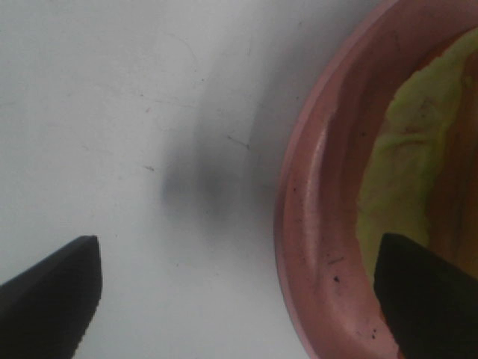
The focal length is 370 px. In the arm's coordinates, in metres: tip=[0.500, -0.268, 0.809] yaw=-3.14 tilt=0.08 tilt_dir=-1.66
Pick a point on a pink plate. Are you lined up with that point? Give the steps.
Pink plate: at (314, 225)
Where the gripper would land: (235, 198)
Offset right in the image ≈ 0.035 m
Offset up in the image ≈ -0.008 m
Image right, in the arm's axes = (cos(yaw), sin(yaw)) = (cos(-3.14), sin(-3.14)) = (-1.000, -0.002)
Image up, in the arm's axes = (-sin(yaw), cos(yaw)) = (0.002, -1.000)
Move = offset right × image right + offset up × image up = 0.035 × (-1.000, -0.002) + (-0.008) × (0.002, -1.000) = (-0.035, 0.008) m
New position = tip + move = (0.500, -0.268) + (-0.035, 0.008) = (0.465, -0.260) m
Length of the move = √((-0.035)² + 0.008²) = 0.036 m
Lined up (within 0.02 m)? 0.036 ≥ 0.02, so no
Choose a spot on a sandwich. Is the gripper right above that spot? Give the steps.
Sandwich: at (403, 165)
Where the gripper would land: (235, 198)
Offset right in the image ≈ 0.065 m
Offset up in the image ≈ 0.023 m
Image right, in the arm's axes = (cos(yaw), sin(yaw)) = (cos(-3.14), sin(-3.14)) = (-1.000, -0.002)
Image up, in the arm's axes = (-sin(yaw), cos(yaw)) = (0.002, -1.000)
Move = offset right × image right + offset up × image up = 0.065 × (-1.000, -0.002) + 0.023 × (0.002, -1.000) = (-0.065, -0.023) m
New position = tip + move = (0.500, -0.268) + (-0.065, -0.023) = (0.435, -0.291) m
Length of the move = √((-0.065)² + (-0.023)²) = 0.069 m
Lined up (within 0.02 m)? 0.069 ≥ 0.02, so no
